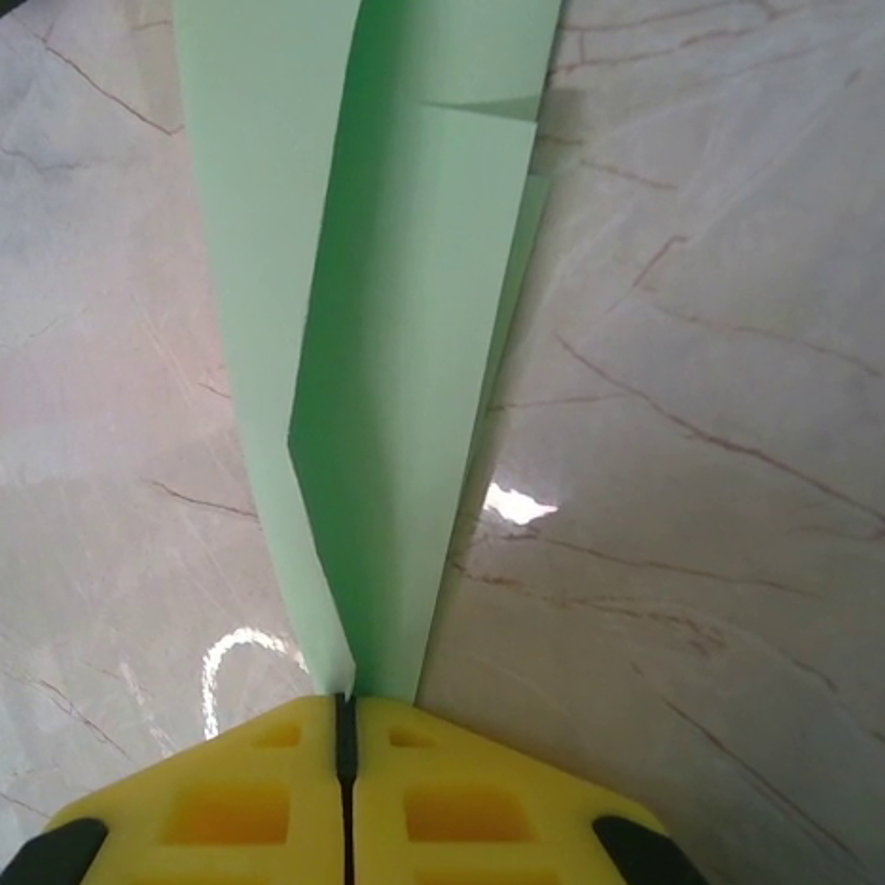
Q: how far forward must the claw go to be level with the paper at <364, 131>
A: Roughly 0.010 meters ahead of the tips.
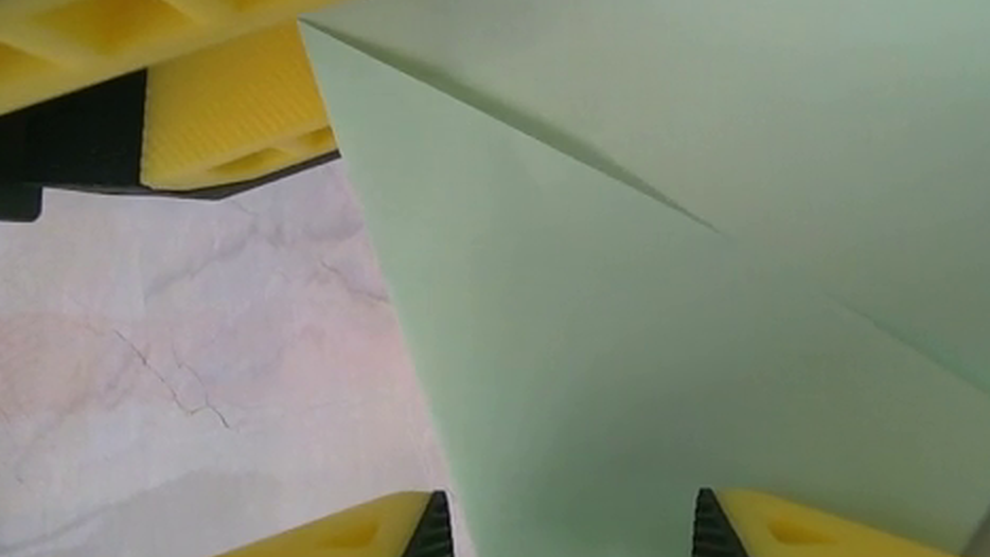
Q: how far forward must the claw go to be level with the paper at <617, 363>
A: Roughly 0.019 meters ahead of the tips.
